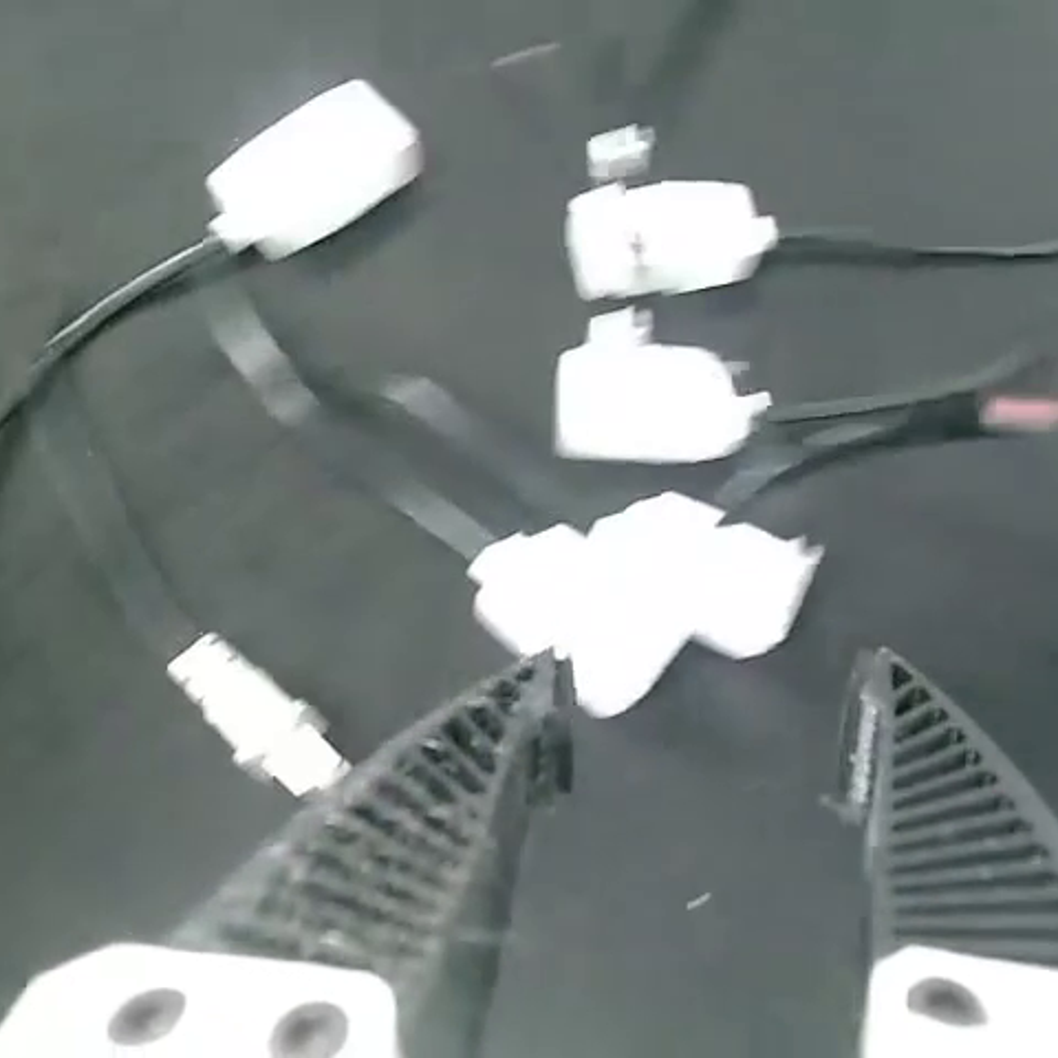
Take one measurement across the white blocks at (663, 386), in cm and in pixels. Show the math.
Actual size ≈ 5.7 cm
Edges: (554, 386), (737, 386)
Size in pixels = 737 - 554 = 183 px
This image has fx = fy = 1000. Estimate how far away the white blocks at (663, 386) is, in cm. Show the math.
Depth = focal length * actual size / size in pixels = 1000 * 5.7 / 183 = 31.1 cm
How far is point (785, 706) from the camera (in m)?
0.29
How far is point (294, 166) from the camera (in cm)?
29.7
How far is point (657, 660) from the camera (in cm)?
28.1
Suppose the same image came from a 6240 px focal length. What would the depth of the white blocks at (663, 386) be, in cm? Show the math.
Depth = focal length * actual size / size in pixels = 6240 * 5.7 / 183 = 194.4 cm
